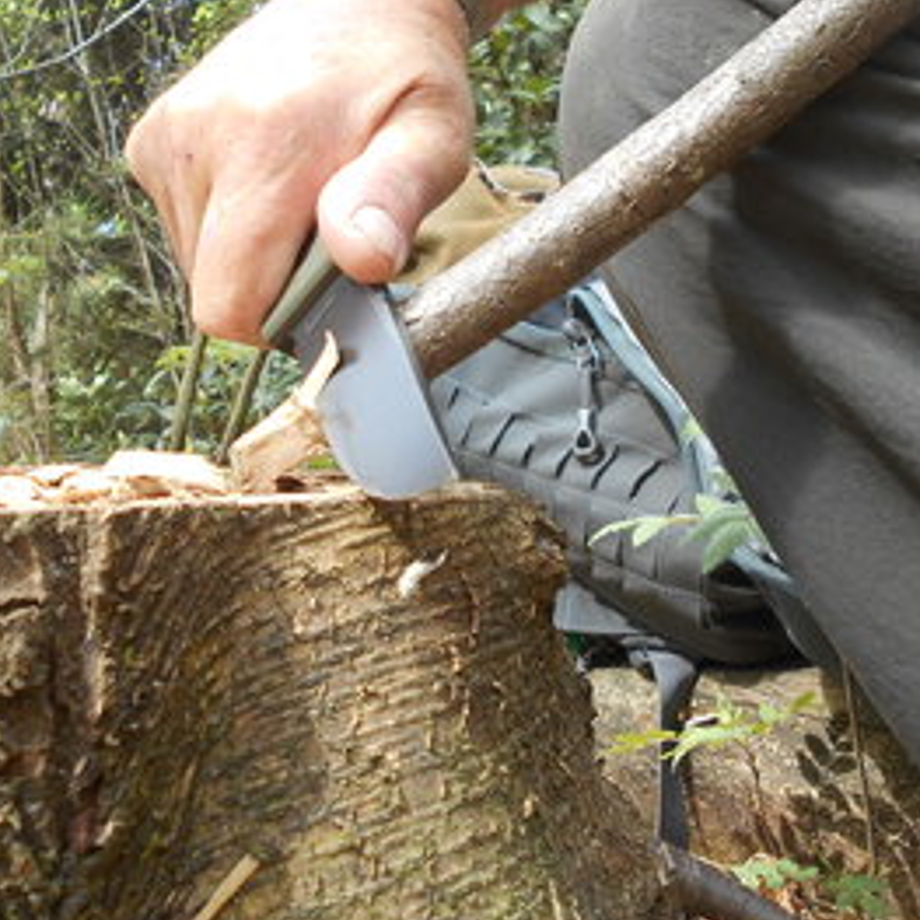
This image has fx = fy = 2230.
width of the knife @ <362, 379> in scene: 0.033 meters
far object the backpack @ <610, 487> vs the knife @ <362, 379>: the backpack
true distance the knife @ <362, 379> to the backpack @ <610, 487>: 0.522 meters
